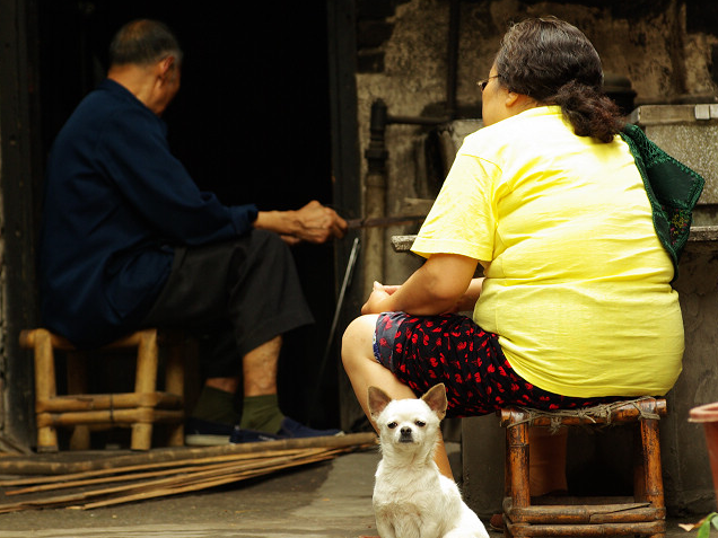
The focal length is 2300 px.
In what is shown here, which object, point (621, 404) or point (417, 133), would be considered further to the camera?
point (417, 133)

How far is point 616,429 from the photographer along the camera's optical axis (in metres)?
6.87

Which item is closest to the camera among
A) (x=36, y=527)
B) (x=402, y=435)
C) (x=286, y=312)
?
(x=402, y=435)

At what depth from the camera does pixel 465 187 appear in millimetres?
5479

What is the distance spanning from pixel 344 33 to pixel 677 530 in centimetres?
467

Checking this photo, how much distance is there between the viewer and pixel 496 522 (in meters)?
6.50

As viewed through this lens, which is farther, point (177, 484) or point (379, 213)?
point (379, 213)

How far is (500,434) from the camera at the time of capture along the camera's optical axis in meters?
6.78

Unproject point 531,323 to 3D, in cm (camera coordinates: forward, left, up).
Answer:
(552, -41, -13)

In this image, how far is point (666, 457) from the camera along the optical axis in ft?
22.1

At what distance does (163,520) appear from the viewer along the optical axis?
25.5ft

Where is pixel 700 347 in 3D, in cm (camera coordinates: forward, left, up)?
(677, -100, -23)

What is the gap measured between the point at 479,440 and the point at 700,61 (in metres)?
3.83

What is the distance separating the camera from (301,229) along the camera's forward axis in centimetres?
1011

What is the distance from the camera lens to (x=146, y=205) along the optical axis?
957 cm

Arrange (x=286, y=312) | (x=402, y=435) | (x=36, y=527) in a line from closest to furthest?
1. (x=402, y=435)
2. (x=36, y=527)
3. (x=286, y=312)

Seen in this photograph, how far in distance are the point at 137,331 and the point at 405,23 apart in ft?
6.70

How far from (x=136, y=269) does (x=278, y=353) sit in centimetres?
70

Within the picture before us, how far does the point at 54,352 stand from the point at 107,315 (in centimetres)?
83

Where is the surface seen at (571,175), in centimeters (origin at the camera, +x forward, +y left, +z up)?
(551, -51, 22)

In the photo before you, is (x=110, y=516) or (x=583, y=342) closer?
(x=583, y=342)

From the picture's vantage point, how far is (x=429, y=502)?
5.10 meters

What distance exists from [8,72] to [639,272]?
5.43m
